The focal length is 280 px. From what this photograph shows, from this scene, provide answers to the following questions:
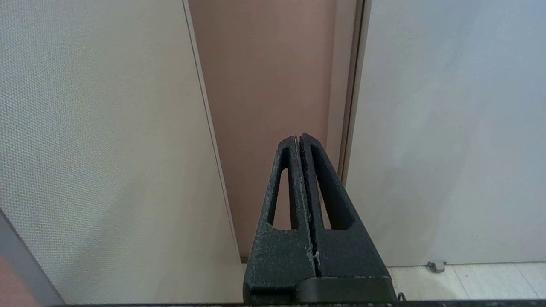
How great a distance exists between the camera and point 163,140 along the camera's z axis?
0.392 meters

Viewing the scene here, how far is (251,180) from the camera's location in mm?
842

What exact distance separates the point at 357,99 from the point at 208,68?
38.6 centimetres

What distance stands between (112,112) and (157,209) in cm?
14.1

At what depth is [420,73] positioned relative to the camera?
0.675m

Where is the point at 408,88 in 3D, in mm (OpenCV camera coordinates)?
(340, -172, 693)

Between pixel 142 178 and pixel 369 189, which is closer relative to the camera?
pixel 142 178

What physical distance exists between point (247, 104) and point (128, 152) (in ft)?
1.526

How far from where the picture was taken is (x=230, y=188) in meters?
0.852

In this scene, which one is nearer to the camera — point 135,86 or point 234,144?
point 135,86

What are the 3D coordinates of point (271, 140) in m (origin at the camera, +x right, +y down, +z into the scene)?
(-0.007, -0.046, 0.792)

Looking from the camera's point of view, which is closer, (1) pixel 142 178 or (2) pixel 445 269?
(1) pixel 142 178

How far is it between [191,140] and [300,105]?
344 mm

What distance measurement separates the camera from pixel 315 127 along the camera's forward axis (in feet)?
2.535

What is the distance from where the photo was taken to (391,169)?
809 mm

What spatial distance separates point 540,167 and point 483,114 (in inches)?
10.74

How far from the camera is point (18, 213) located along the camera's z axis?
0.580 feet

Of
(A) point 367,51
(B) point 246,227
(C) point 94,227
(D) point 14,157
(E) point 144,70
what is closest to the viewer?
(D) point 14,157

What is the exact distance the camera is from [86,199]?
0.782ft

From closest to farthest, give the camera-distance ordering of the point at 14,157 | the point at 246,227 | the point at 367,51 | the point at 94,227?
the point at 14,157
the point at 94,227
the point at 367,51
the point at 246,227

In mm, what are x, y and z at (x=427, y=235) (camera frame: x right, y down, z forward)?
(519, 267, 928)

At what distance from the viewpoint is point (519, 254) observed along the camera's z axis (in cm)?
94.6

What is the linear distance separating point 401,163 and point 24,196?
81.6 centimetres
